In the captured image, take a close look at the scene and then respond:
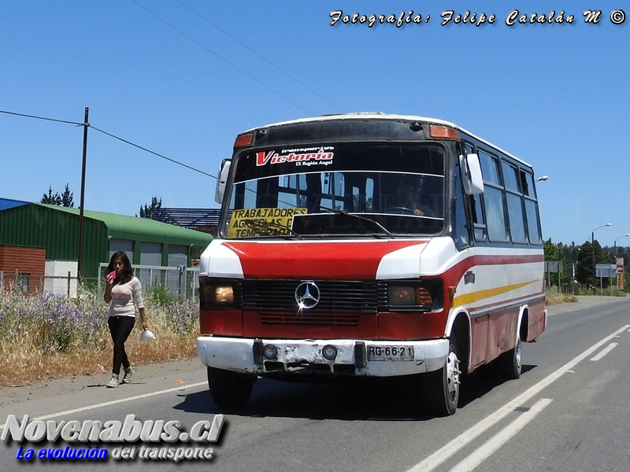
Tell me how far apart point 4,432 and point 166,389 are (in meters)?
3.02

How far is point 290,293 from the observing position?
7859 mm

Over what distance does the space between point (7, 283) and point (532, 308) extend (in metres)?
10.5

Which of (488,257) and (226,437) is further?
(488,257)

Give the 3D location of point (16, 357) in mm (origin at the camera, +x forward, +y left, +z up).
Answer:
(11758, 4114, -1675)

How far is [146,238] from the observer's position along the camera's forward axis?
4738cm

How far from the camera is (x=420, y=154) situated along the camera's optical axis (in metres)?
8.45

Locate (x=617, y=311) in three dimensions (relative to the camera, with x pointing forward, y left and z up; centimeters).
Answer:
(4072, -1443, -362)

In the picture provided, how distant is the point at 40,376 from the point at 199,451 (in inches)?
207

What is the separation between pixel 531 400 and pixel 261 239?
12.1 ft

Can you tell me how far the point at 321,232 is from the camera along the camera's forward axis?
27.1 feet

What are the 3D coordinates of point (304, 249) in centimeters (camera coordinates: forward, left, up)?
(795, 10, -13)

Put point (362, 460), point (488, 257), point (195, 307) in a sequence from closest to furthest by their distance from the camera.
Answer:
1. point (362, 460)
2. point (488, 257)
3. point (195, 307)

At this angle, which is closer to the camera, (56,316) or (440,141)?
(440,141)

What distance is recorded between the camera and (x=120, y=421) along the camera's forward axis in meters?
7.82

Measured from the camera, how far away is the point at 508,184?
11273mm

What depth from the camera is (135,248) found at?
46.7 m

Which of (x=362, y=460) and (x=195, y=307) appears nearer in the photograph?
(x=362, y=460)

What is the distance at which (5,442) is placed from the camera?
6867mm

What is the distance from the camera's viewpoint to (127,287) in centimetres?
1061

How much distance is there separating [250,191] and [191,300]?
1132cm

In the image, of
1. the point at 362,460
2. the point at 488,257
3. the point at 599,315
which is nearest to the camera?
the point at 362,460

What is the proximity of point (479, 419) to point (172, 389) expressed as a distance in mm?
3797
